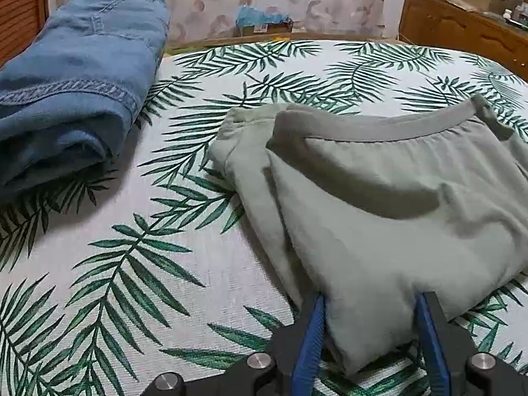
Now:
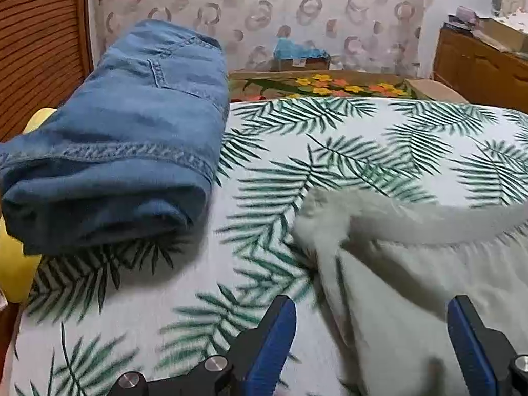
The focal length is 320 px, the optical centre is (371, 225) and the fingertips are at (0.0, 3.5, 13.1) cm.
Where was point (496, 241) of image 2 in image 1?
[439, 137]
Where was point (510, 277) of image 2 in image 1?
[461, 171]
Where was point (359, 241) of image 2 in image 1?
[286, 140]
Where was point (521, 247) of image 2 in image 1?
[467, 142]
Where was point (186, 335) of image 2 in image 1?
[97, 268]
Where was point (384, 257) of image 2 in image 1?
[314, 155]
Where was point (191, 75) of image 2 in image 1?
[130, 24]
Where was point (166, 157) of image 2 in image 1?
[88, 89]
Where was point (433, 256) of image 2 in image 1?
[370, 150]
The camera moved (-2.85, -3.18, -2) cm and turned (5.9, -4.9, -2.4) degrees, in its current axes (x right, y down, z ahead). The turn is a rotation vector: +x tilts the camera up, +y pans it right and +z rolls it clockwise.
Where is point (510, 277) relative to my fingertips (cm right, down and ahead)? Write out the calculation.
Match in image 1: (461, 171)
Lens distortion: too large to triangulate
Estimated depth ≈ 18.6 cm
Right of the camera ≈ 8.8 cm
Down from the camera ≈ 3.3 cm
Offset = (right, down, depth) − fingertips = (8.8, 3.3, 18.6) − (0.0, 3.5, 13.1) = (8.8, -0.2, 5.5) cm
Would closing now pinch that exact spot? no
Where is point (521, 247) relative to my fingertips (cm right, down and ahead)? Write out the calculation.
Match in image 1: (467, 142)
Lens distortion: too large to triangulate
Estimated depth ≈ 20.7 cm
Right of the camera ≈ 10.6 cm
Down from the camera ≈ 1.5 cm
Offset = (right, down, depth) − fingertips = (10.6, 1.5, 20.7) − (0.0, 3.5, 13.1) = (10.6, -2.0, 7.6) cm
Would closing now pinch that exact spot? no
